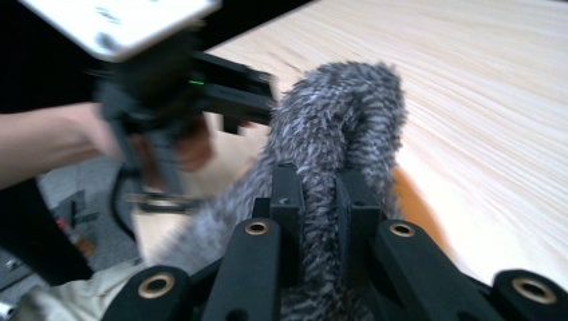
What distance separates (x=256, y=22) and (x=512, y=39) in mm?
436

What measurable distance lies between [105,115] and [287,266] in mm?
151

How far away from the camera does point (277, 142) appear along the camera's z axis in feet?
0.306

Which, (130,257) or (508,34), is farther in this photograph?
(130,257)

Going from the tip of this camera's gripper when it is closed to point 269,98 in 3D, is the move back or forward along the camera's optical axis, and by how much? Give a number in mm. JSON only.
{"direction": "forward", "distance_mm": 85}

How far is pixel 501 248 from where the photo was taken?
0.656 ft

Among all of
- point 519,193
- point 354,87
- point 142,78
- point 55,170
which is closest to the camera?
point 354,87

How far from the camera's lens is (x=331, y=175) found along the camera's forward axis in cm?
8.9

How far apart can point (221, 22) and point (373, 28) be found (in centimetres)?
29.9

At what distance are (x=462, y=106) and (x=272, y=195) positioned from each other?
11.78 inches

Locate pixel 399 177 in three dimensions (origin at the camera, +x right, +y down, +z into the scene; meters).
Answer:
(0.103, 0.015, 0.258)

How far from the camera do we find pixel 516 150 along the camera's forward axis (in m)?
0.250

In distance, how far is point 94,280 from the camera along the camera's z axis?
388 mm

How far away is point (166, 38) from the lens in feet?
0.501

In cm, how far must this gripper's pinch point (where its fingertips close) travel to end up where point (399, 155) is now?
19.0

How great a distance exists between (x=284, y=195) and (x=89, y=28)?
4.91 inches

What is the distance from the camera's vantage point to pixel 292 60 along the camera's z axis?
0.436 metres

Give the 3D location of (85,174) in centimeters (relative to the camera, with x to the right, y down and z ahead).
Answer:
(-101.0, 7.2, 147.1)

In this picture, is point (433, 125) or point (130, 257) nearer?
point (433, 125)

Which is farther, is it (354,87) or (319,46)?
(319,46)

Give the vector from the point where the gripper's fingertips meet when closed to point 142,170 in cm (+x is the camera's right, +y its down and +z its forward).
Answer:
(-9.1, -0.1, 5.6)

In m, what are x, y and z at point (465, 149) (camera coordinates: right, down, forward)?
(0.165, -0.010, 0.263)

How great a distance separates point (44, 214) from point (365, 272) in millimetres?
491

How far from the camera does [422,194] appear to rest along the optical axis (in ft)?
0.793

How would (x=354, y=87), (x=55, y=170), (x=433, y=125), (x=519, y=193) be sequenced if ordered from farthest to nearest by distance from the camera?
(x=55, y=170)
(x=433, y=125)
(x=519, y=193)
(x=354, y=87)

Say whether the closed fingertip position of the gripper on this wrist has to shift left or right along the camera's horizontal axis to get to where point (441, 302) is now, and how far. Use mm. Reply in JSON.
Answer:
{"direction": "right", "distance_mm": 17}

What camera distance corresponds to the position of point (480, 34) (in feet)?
1.247
